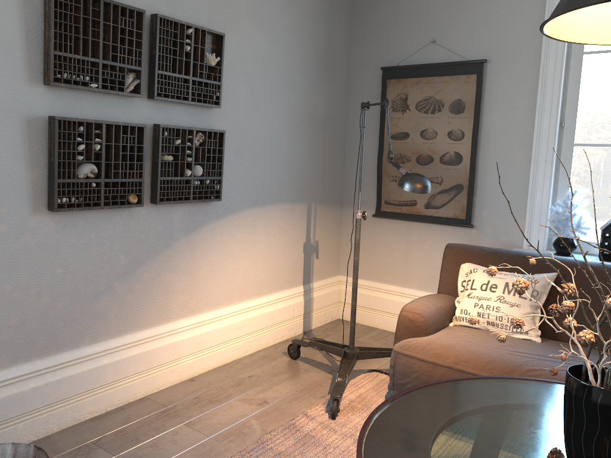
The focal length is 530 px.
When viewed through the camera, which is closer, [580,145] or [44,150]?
[44,150]

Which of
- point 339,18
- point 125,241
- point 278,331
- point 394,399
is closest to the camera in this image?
point 394,399

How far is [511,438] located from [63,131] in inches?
82.3

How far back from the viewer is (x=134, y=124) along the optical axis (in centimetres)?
257

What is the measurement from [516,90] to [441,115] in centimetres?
51

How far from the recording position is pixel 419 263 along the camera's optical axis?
13.0 ft

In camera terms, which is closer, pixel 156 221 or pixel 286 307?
pixel 156 221

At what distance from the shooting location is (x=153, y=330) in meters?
2.88

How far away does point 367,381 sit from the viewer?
10.00ft

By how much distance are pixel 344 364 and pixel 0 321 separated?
1.73 meters

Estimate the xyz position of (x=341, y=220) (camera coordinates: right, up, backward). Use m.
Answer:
(0.29, 0.04, -4.33)

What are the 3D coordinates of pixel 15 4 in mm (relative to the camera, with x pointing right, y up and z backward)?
(-1178, 898, -2148)

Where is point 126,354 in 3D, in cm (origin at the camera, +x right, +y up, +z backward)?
(-92, -67, -274)

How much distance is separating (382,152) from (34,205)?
2514 mm

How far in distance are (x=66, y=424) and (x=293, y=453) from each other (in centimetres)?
109

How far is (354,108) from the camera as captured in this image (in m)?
4.19

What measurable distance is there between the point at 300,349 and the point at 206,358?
0.73m

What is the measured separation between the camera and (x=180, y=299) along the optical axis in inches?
119

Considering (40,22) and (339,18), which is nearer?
(40,22)

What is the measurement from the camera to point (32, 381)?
7.72 feet

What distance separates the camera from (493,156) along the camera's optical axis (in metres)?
3.58

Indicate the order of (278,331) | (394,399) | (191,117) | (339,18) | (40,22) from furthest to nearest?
1. (339,18)
2. (278,331)
3. (191,117)
4. (40,22)
5. (394,399)

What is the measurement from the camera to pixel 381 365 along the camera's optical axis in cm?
341
